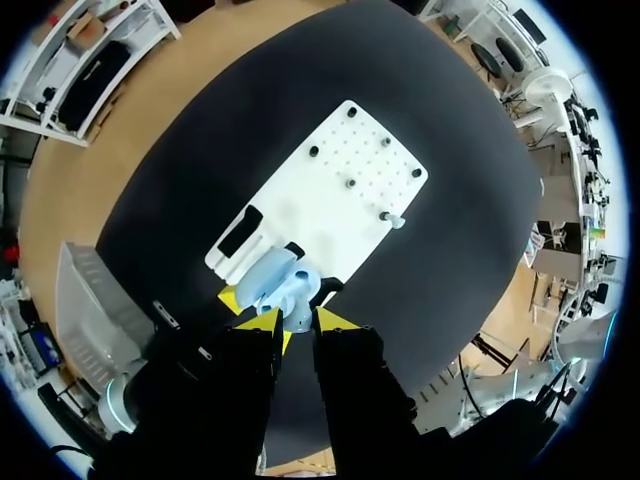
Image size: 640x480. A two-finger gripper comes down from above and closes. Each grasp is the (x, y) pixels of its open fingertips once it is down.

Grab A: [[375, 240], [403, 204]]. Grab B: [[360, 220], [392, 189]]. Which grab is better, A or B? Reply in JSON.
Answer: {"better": "A", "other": "misses"}

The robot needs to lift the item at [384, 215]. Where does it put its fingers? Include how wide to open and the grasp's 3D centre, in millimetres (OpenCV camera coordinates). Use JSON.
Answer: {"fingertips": [[380, 231], [395, 208]], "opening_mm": 37, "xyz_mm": [103, -17, 255]}

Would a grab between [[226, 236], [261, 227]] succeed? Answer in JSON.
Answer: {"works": false, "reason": "too_narrow"}

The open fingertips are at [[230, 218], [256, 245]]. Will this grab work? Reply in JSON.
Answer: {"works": true}

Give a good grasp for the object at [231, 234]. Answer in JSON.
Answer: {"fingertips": [[230, 220], [257, 243]]}

